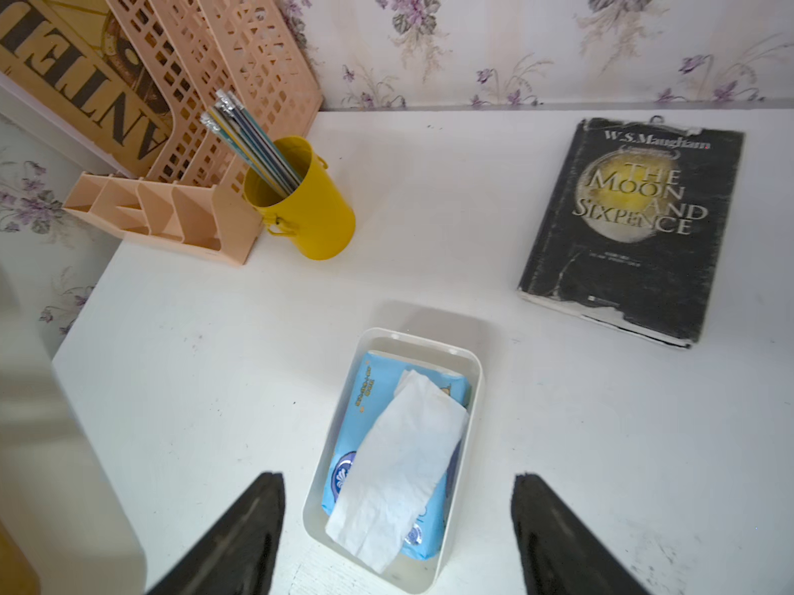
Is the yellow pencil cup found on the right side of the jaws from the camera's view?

no

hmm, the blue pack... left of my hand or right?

Confirmed: left.

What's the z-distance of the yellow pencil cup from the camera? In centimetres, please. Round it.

40 centimetres or so.

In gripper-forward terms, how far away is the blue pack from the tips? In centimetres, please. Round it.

19 centimetres more.

